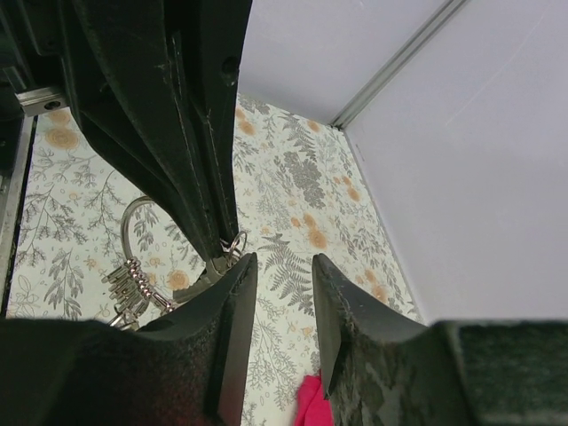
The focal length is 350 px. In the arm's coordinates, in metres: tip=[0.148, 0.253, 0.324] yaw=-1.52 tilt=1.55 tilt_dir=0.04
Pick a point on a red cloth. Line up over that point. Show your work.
Red cloth: pixel (314, 410)
Going straight down, the gripper lands at: (117, 395)
Error right in the image ≈ 0.243 m
Error up in the image ≈ 0.007 m (measured in the arm's xy plane; from this camera angle, the point appears below the landing spot)
Image right, in the arm's axes = (cos(yaw), sin(yaw)) = (cos(-1.52), sin(-1.52)) = (0.051, -0.999)
Image up, in the arm's axes = (-sin(yaw), cos(yaw)) = (0.999, 0.051)
Move = error right × image right + error up × image up = 0.243 × (0.051, -0.999) + 0.007 × (0.999, 0.051) = (0.019, -0.242) m
New position = tip + move = (0.148, 0.253) + (0.019, -0.242) = (0.167, 0.011) m
Distance to move = √(0.019² + (-0.242)²) = 0.243 m
Lined up before moving (within 0.02 m)? 0.243 ≥ 0.02, so no
